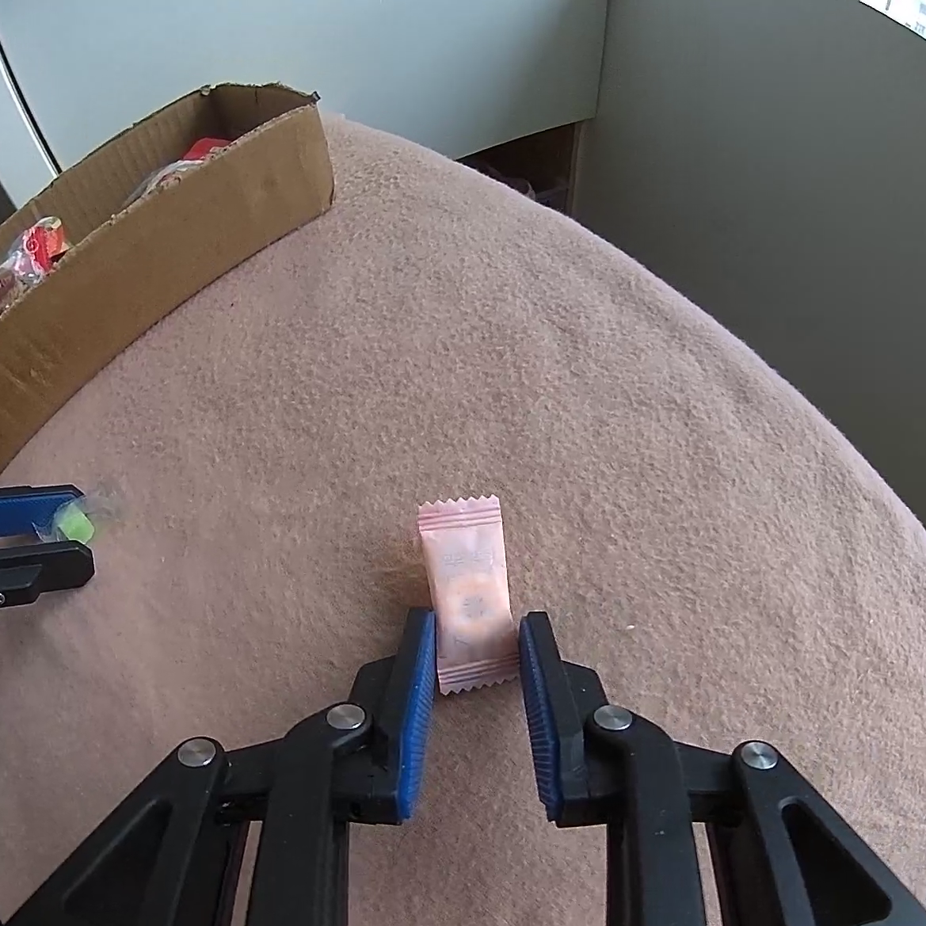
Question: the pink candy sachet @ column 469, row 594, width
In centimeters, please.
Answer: 2.0 centimeters or so.

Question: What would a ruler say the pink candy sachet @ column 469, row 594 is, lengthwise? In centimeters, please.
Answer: Roughly 4.9 centimeters.

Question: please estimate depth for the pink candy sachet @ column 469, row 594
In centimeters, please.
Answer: The camera is 12.1 centimeters from the pink candy sachet @ column 469, row 594.

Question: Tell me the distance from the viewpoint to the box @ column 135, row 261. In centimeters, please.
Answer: About 15.0 centimeters from the camera.

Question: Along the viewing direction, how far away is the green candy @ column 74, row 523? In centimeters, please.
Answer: It's 13.7 centimeters away.

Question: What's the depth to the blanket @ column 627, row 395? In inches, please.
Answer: Approximately 6.2 inches.

